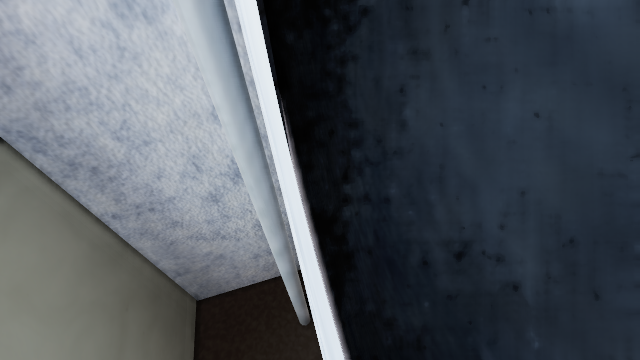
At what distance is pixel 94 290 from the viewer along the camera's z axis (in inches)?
48.93

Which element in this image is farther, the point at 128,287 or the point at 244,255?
the point at 244,255

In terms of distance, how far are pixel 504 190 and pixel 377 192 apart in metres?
0.159

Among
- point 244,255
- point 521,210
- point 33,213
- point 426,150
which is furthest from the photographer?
point 244,255

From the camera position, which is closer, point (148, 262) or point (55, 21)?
point (55, 21)

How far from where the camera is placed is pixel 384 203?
0.865 feet

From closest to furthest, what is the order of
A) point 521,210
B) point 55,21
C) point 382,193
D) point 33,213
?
point 521,210 → point 382,193 → point 55,21 → point 33,213

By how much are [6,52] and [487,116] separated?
135.8 centimetres

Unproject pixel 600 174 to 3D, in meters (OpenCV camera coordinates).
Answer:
(0.092, -0.002, 0.082)

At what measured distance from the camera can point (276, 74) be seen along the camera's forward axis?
109.9 cm

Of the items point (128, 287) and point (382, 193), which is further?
point (128, 287)

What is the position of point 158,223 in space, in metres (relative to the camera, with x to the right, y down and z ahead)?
(-0.987, 0.266, 1.526)

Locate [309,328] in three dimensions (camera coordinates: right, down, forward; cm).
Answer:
(-9.0, 127.5, 214.3)

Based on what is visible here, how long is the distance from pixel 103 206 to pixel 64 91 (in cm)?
64.8

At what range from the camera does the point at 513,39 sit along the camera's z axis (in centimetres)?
9.8

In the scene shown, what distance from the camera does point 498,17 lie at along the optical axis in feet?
0.333

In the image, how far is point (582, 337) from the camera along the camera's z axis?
0.327 feet

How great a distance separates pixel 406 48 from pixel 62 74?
1.255m

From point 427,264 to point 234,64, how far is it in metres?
0.585

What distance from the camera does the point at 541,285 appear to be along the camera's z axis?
111 millimetres

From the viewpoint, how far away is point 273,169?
1487 mm

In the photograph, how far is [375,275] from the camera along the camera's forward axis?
0.360 m

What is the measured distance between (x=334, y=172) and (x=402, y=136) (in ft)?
0.867
